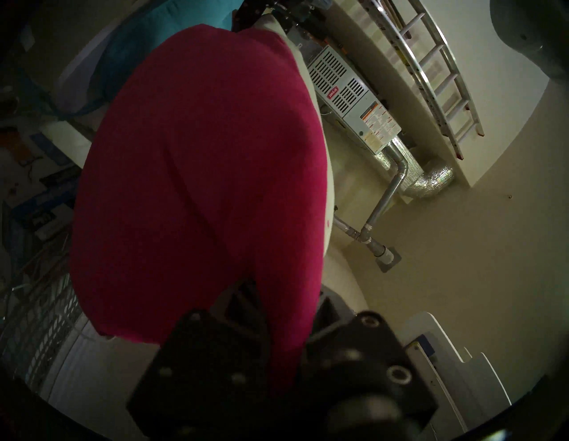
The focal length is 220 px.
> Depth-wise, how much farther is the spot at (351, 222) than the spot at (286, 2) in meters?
~2.9 m
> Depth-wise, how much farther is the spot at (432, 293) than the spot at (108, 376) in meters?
~1.3 m
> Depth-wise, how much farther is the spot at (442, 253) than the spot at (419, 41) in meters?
~0.6 m
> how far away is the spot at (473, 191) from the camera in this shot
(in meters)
~2.1 m
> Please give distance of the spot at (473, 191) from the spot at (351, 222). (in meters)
~1.5 m
